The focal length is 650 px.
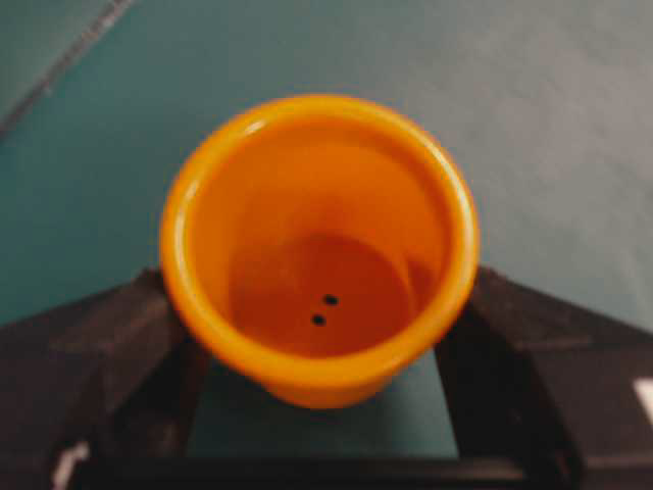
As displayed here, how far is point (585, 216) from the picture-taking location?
17.0 cm

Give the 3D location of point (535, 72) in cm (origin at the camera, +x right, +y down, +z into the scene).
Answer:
(6.7, -5.1, 19.6)

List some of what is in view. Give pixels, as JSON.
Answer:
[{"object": "cup", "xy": [320, 254]}]

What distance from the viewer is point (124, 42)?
0.20m

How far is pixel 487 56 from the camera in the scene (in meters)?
0.20

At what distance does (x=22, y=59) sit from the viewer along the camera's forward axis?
7.42 inches

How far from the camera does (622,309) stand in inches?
6.12

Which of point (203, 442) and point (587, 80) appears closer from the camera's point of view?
point (203, 442)

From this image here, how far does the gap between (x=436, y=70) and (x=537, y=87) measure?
3.1 centimetres

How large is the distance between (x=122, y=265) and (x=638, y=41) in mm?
168

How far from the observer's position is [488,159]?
179 mm

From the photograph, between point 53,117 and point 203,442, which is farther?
point 53,117

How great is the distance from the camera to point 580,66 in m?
0.20

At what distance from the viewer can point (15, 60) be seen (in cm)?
18.8

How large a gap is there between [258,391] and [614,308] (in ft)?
0.29

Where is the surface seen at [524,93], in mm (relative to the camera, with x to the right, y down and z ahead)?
(62, -44, 192)

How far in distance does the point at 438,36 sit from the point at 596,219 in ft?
0.24

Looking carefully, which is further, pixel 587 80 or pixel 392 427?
pixel 587 80
